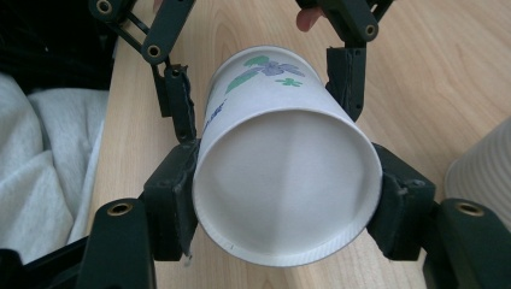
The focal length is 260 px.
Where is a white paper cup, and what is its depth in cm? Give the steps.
Pixel: (288, 177)
Opposite edges: (201, 144), (381, 175)
Size in the image = sqrt((381 - 201)^2 + (175 - 144)^2) = 183 px
Real size: about 5.1 cm
Depth = focal length * real size / size in the image = 260 * 5.1 / 183 = 7.2 cm
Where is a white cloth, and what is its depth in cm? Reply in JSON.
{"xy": [52, 121], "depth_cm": 25.7}
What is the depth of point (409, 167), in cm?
7.6
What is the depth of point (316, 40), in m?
0.281
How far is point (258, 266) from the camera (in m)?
0.174
